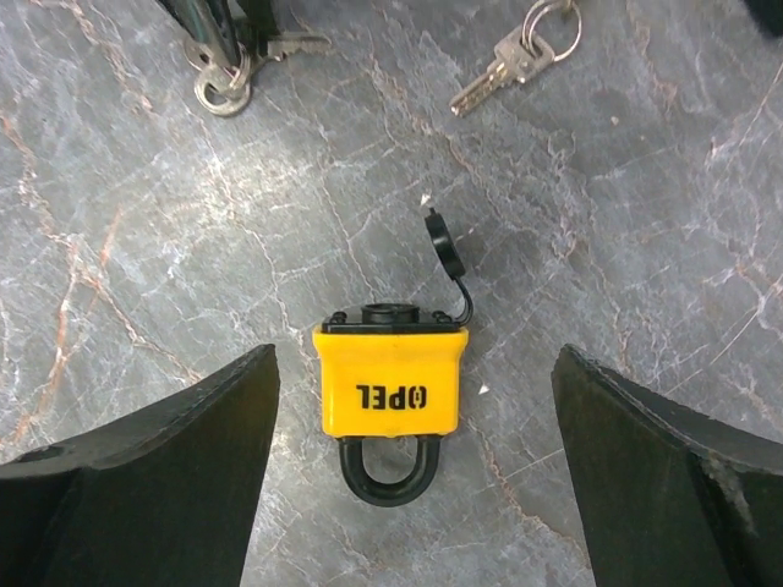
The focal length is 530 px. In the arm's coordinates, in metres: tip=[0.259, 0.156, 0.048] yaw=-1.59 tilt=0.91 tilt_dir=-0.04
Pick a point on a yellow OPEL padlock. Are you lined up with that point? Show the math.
Yellow OPEL padlock: pixel (390, 349)
Going straight down, the gripper lands at: (416, 350)
Error right in the picture ≈ -0.008 m
Error up in the picture ≈ 0.000 m
Picture right, in the arm's axes = (cos(yaw), sin(yaw)) = (cos(-1.59), sin(-1.59)) = (-0.019, -1.000)
Picture up, in the arm's axes = (-sin(yaw), cos(yaw)) = (1.000, -0.019)
Move = error right × picture right + error up × picture up = -0.008 × (-0.019, -1.000) + 0.000 × (1.000, -0.019) = (0.000, 0.008) m
Goal = tip + move = (0.259, 0.156) + (0.000, 0.008) = (0.259, 0.164) m
Distance to move = √(0.000² + 0.008²) = 0.008 m
Lined up (within 0.02 m)? 0.008 < 0.02, so yes
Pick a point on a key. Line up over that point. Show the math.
Key: pixel (516, 66)
Going straight down, the gripper lands at: (416, 350)
Error right in the picture ≈ 0.036 m
Error up in the picture ≈ 0.100 m
Picture right, in the arm's axes = (cos(yaw), sin(yaw)) = (cos(-1.59), sin(-1.59)) = (-0.019, -1.000)
Picture up, in the arm's axes = (-sin(yaw), cos(yaw)) = (1.000, -0.019)
Move = error right × picture right + error up × picture up = 0.036 × (-0.019, -1.000) + 0.100 × (1.000, -0.019) = (0.099, -0.038) m
Goal = tip + move = (0.259, 0.156) + (0.099, -0.038) = (0.358, 0.118) m
Distance to move = √(0.099² + (-0.038)²) = 0.106 m
Lined up before moving (within 0.02 m)? 0.106 ≥ 0.02, so no
